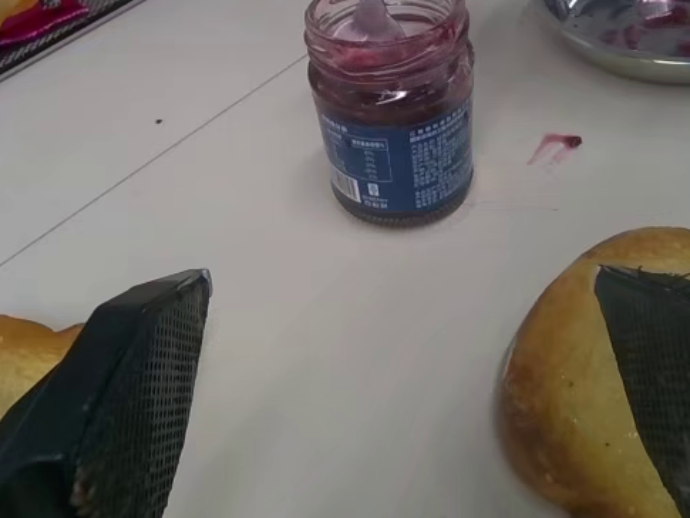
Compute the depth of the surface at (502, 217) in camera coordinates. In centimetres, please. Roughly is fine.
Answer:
22 centimetres
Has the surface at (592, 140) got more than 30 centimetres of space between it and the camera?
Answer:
no
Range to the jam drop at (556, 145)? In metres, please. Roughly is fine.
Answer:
0.24 metres
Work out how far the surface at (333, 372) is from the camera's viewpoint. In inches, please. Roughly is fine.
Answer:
7 inches
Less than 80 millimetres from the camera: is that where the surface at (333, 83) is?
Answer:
no
